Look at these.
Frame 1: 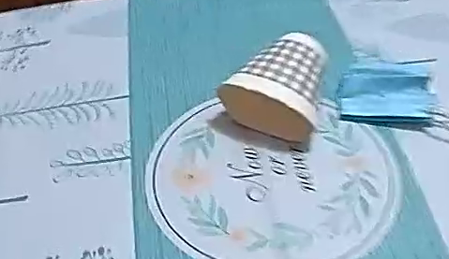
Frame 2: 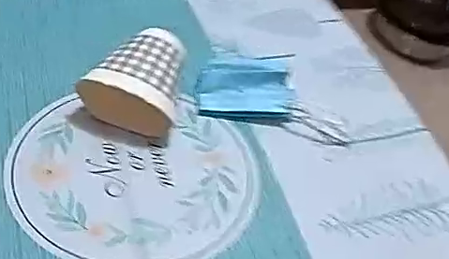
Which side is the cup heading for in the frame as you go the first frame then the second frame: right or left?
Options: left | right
left
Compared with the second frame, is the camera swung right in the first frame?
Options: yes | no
no
